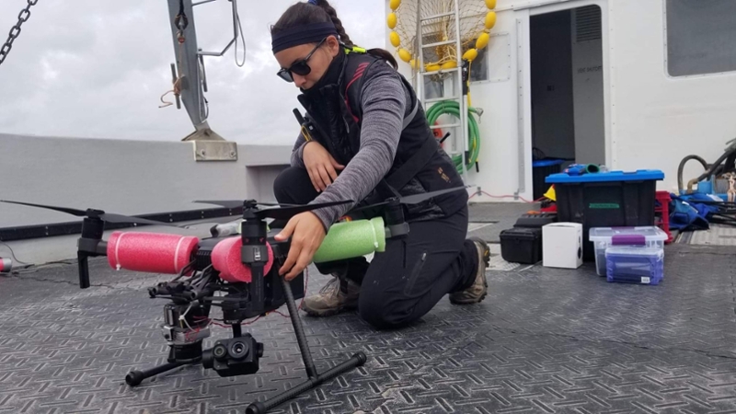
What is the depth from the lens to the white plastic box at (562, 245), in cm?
268.4
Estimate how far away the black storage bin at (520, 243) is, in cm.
284.4
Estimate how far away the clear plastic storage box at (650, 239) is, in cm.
246.3
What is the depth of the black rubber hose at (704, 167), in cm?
451.6
